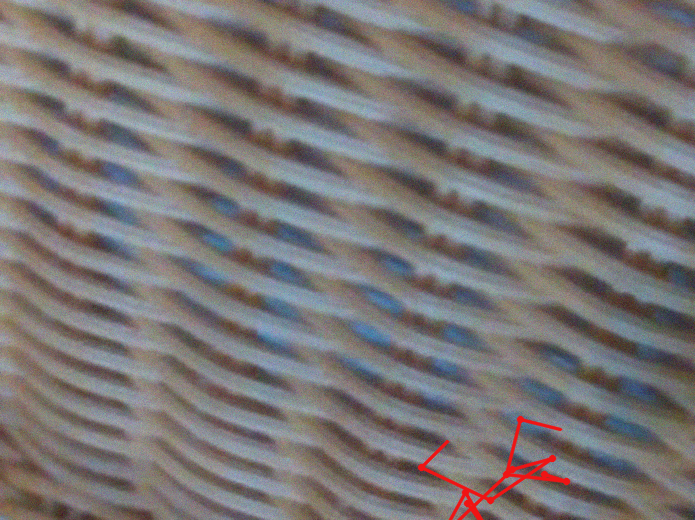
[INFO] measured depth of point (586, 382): 0.162 meters
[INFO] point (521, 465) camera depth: 0.171 meters
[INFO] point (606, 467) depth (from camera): 0.166 meters
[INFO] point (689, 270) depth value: 0.149 meters
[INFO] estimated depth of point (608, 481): 0.166 meters
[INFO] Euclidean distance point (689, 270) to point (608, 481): 0.034 meters
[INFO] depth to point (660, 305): 0.153 meters
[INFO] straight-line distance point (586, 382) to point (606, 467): 0.013 meters
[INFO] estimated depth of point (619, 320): 0.156 meters
